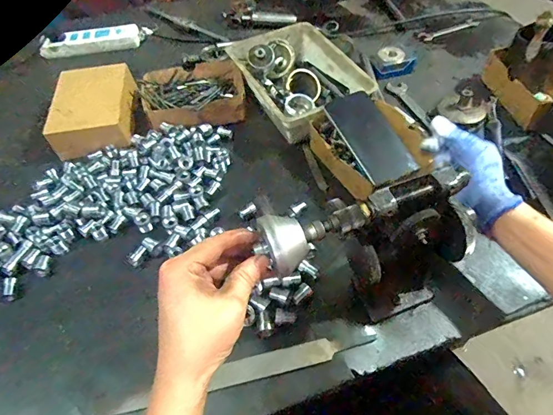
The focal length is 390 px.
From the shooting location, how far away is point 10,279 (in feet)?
1.615

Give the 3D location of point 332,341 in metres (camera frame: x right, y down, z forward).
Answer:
(0.062, 0.149, 0.434)

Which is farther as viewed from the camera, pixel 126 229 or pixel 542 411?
pixel 542 411

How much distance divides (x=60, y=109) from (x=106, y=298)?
1.136 feet

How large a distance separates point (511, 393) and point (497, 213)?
781 mm

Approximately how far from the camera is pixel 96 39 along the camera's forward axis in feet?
2.738

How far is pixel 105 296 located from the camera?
0.482m

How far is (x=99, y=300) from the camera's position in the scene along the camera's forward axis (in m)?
0.479

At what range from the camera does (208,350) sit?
0.880ft

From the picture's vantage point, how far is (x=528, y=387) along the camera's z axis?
960mm

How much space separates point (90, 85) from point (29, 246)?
0.990ft

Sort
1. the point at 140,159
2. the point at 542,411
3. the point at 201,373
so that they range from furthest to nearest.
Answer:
the point at 542,411, the point at 140,159, the point at 201,373

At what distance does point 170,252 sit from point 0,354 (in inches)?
8.35

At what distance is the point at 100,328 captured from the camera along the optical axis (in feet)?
1.491

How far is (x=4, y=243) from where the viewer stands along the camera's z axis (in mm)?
523

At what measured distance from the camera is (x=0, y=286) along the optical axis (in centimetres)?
48.6

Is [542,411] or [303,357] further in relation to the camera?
[542,411]

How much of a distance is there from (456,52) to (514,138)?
27.2 cm

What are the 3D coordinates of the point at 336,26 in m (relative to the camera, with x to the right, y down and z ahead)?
(0.134, -0.402, 0.865)

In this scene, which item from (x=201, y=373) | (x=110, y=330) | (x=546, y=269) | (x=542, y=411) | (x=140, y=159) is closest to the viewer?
(x=201, y=373)

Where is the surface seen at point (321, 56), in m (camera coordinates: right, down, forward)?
(0.085, -0.284, 0.734)

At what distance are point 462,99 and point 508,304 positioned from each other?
0.346m

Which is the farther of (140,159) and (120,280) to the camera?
(140,159)
